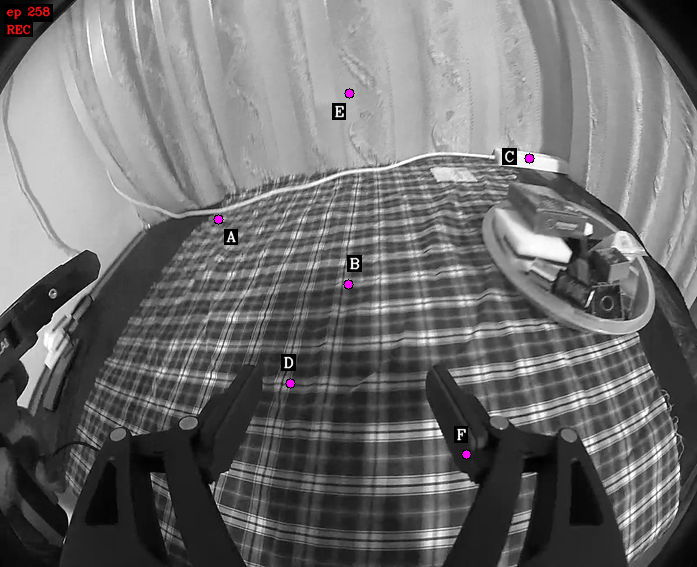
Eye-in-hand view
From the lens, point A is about fifty centimetres away.
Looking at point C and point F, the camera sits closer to point F.
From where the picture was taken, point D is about twenty centimetres away.
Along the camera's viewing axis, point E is forty-two centimetres out.
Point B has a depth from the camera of twenty-eight centimetres.
